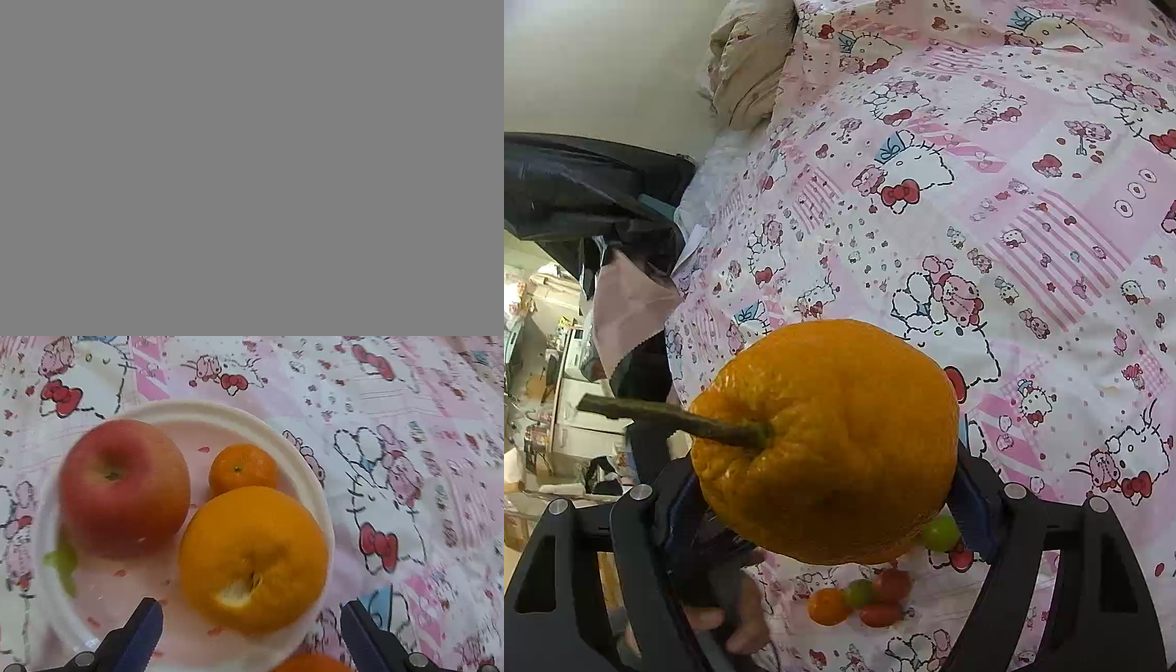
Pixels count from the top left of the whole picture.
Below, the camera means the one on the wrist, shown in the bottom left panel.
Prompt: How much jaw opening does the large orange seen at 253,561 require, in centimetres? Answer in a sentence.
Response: The width of the large orange seen at 253,561 is 7.5 centimetres.

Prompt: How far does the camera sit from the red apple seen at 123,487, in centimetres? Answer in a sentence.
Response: The distance between the lens and the red apple seen at 123,487 is 12.1 centimetres.

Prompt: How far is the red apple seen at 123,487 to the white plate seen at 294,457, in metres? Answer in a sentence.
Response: Going straight from the red apple seen at 123,487 to the white plate seen at 294,457 covers 0.121 metres.

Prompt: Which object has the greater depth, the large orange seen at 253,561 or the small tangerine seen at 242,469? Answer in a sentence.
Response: Seen from the camera, of the large orange seen at 253,561 and the small tangerine seen at 242,469 the further one is the small tangerine.

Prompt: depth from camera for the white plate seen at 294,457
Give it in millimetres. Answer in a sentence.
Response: From where the picture was taken, the white plate seen at 294,457 is about 193 millimetres away.

